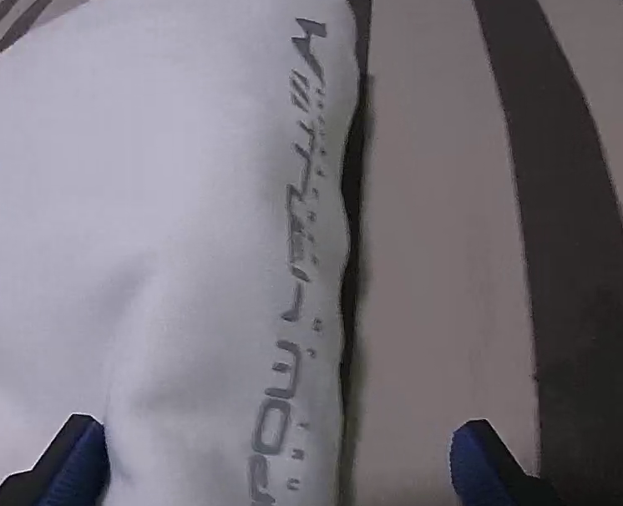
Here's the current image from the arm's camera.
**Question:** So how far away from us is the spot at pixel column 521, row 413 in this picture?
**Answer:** I'd estimate 5.3in.

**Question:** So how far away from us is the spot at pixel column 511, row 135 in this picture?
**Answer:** I'd estimate 7.8in.

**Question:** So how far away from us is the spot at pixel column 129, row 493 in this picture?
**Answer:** I'd estimate 3.6in.

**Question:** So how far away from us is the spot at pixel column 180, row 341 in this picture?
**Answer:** I'd estimate 4.1in.

